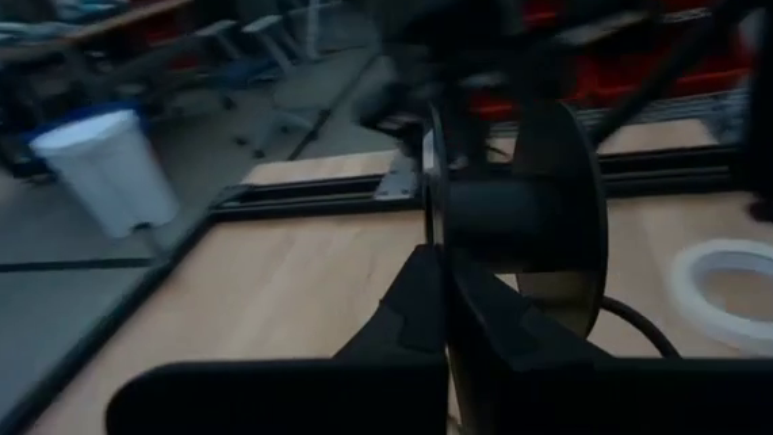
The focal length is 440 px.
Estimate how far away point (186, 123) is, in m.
3.988
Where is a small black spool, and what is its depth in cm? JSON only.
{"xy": [521, 217], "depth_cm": 13.0}
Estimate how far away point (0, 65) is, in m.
2.897
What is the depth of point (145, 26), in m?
3.281
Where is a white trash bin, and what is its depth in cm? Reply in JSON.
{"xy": [95, 149], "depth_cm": 213.1}
